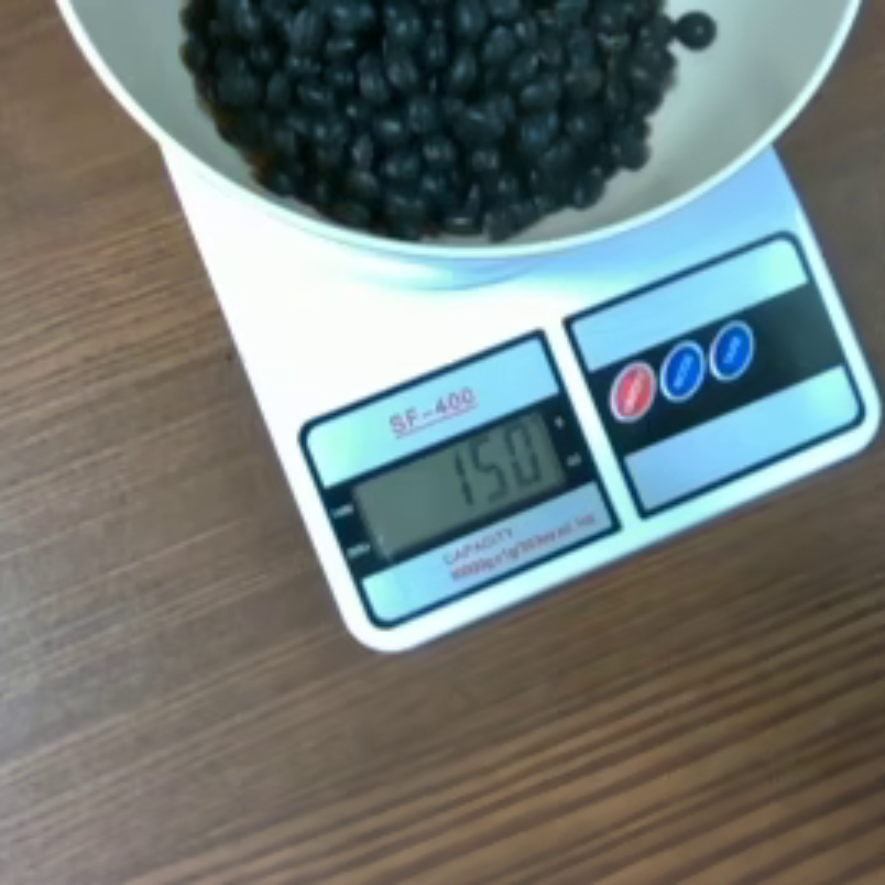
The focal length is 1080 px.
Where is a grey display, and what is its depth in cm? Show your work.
Pixel: (487, 473)
Endpoints: (368, 525), (553, 444)
Span in the image = √((553 - 368)² + (525 - 444)²) = 202 px
Real span ≈ 5.1 cm
Distance = focal length × real span / span in the image = 1080 × 5.1 / 202 = 27.3 cm
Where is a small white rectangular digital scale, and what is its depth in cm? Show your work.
Pixel: (523, 421)
Endpoints: (267, 417), (799, 210)
Span in the image = √((799 - 267)² + (417 - 210)²) = 571 px
Real span ≈ 15.0 cm
Distance = focal length × real span / span in the image = 1080 × 15.0 / 571 = 28.4 cm
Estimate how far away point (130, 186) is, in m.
0.299
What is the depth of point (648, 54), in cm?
26.6
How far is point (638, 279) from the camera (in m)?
0.280
